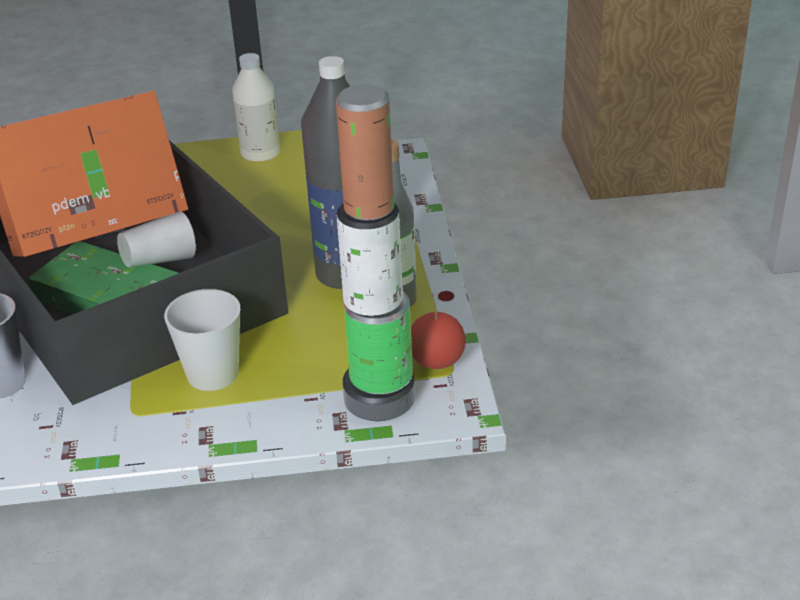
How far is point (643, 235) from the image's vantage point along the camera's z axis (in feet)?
9.67

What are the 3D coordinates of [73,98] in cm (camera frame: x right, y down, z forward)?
(-99.5, -61.4, 366.0)

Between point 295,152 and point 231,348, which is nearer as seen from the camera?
point 231,348

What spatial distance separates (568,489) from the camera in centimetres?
227.0

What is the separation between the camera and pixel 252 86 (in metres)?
1.83

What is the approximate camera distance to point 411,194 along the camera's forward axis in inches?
70.97

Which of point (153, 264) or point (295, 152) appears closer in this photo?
point (153, 264)

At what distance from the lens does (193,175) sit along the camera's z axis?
5.454ft

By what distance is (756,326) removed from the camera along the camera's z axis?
104.14 inches

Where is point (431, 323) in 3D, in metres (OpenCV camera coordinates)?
(0.038, 0.028, 1.437)

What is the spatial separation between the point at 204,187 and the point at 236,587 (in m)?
0.81

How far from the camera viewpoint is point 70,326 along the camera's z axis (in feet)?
4.54

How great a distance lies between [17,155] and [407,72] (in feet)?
7.68

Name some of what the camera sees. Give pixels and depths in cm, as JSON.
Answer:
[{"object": "can", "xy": [365, 151], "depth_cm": 119.7}]

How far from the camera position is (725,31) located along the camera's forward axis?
9.329 ft

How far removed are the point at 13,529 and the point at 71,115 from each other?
3.350ft

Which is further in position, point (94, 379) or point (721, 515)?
point (721, 515)

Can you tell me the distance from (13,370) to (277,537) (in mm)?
866
